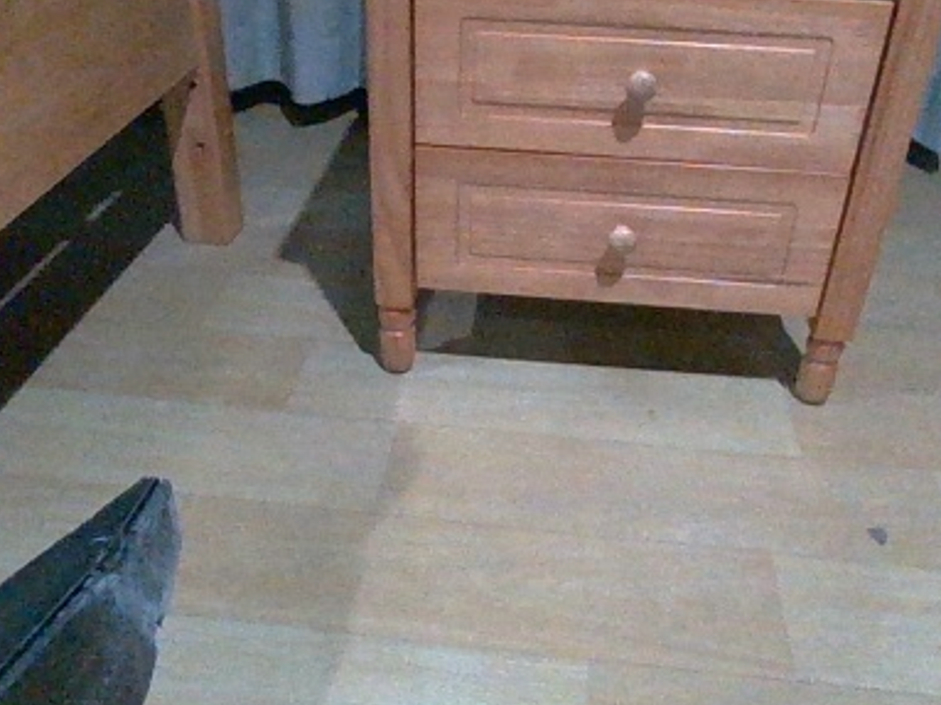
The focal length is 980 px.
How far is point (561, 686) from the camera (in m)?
0.658
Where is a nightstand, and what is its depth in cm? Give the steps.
Location: (654, 42)
Opposite edges: (370, 74), (914, 115)
Size in pixels = sqrt((914 - 370)^2 + (115 - 74)^2) = 546 px
Physical size ≈ 43.1 cm
Depth = focal length * physical size / size in pixels = 980 * 43.1 / 546 = 77.4 cm
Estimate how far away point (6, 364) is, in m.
0.933
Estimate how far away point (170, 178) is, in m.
1.241
